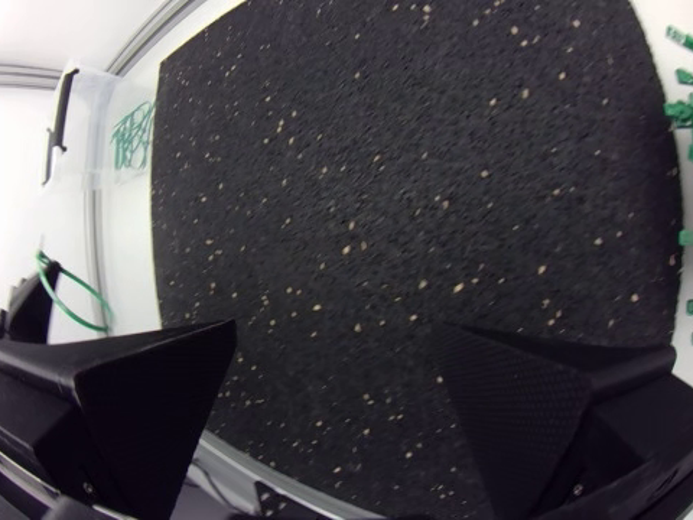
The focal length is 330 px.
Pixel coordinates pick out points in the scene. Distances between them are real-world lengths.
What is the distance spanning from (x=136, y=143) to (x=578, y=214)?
579mm

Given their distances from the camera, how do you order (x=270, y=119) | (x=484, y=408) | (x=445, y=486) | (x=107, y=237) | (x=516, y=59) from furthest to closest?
(x=107, y=237) → (x=270, y=119) → (x=445, y=486) → (x=516, y=59) → (x=484, y=408)

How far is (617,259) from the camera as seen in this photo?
0.155 metres

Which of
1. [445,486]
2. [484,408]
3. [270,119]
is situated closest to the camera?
[484,408]

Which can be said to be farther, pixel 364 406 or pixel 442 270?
pixel 364 406

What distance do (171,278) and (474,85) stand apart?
428 millimetres

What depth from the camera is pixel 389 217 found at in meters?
0.236

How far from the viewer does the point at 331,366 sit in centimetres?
28.0

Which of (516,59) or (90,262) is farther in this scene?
(90,262)

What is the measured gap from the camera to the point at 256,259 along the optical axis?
314mm

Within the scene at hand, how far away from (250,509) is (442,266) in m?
0.532

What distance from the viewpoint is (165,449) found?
0.196 feet

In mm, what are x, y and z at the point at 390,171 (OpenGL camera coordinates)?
(32, 64, -232)

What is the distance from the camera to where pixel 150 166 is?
425 mm

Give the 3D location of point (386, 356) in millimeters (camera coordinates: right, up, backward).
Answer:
(31, -76, -251)

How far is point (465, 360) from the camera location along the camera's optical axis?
0.279 ft

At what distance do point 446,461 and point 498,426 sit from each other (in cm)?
21.6

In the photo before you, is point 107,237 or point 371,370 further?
point 107,237

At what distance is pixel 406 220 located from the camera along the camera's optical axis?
0.753 feet

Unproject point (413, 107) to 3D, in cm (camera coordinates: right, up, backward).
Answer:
(4.9, 10.9, -21.5)

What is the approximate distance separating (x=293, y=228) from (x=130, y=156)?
0.362 m

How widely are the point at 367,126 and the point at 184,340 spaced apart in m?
0.212

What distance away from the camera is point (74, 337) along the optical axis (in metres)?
0.592
